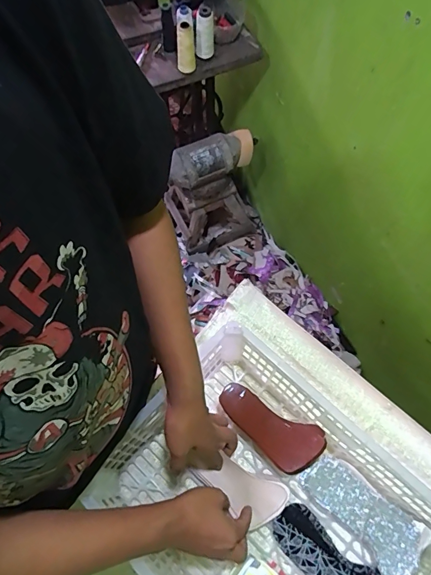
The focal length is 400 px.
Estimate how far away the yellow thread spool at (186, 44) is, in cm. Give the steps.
Edges: (185, 21), (186, 74)
True span ~ 13.3 cm
Apparent span = sqrt((186 - 185)**2 + (74 - 21)**2) = 53 px
Distance = focal length * true span / apparent span = 400 * 13.3 / 53 = 100.4 cm
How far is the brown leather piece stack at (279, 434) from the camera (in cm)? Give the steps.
Edges: (218, 397), (322, 453)
True span ~ 19.2 cm
Apparent span = sqrt((322 - 218)**2 + (453 - 397)**2) = 118 px
Distance = focal length * true span / apparent span = 400 * 19.2 / 118 = 65.1 cm
